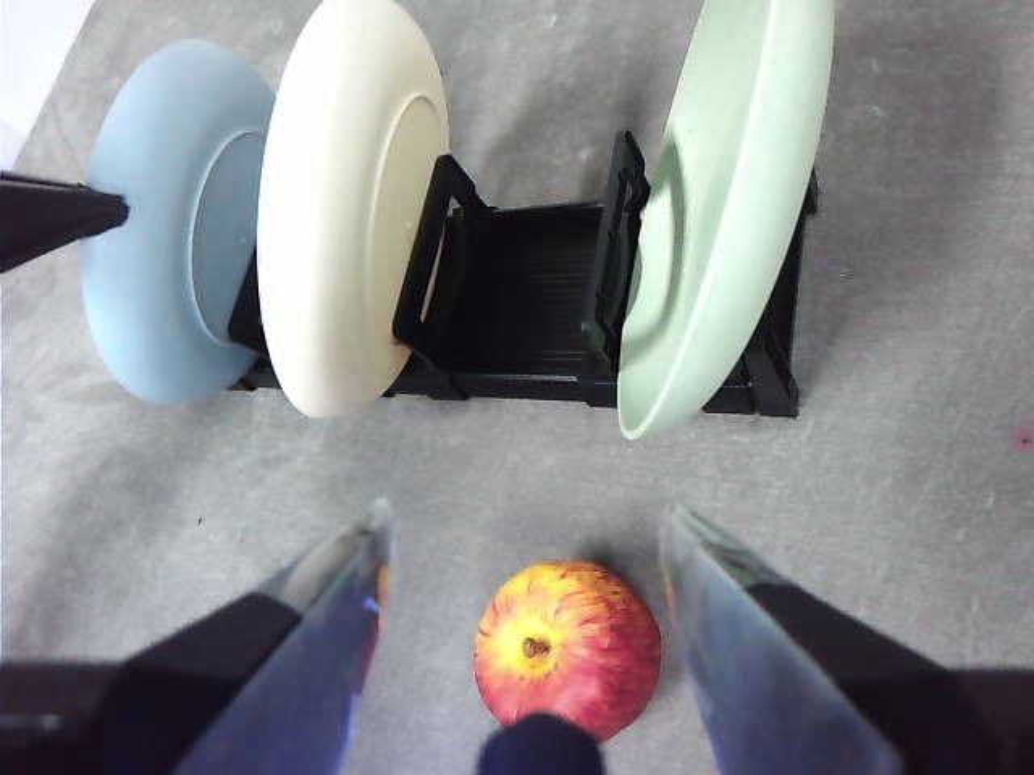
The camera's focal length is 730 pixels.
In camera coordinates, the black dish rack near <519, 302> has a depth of 41.5 cm.
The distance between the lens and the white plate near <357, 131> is 27.5 cm.
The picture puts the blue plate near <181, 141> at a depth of 34.5 cm.
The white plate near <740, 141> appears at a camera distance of 18.7 cm.
